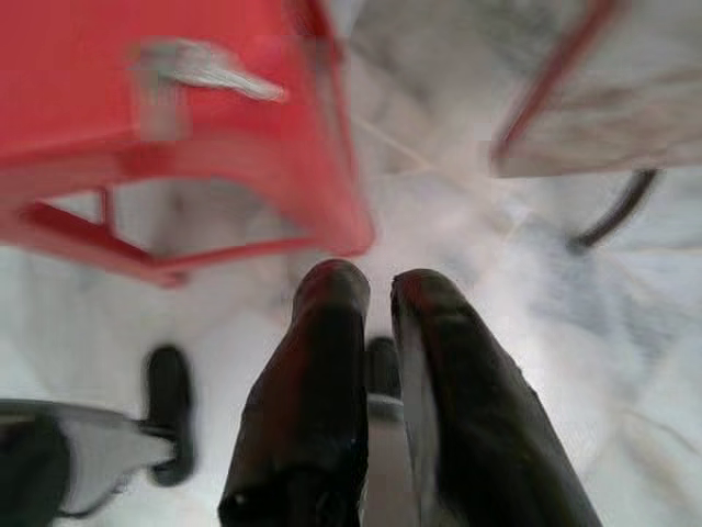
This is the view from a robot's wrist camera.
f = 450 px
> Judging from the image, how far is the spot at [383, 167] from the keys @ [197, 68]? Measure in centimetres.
About 44.4 cm.
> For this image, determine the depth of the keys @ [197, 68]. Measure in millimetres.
About 205 mm.
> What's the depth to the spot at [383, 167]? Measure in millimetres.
About 631 mm.
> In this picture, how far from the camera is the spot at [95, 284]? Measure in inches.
About 25.7 in.
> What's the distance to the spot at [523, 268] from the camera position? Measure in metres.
About 0.596 m.
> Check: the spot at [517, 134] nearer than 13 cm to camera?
No.
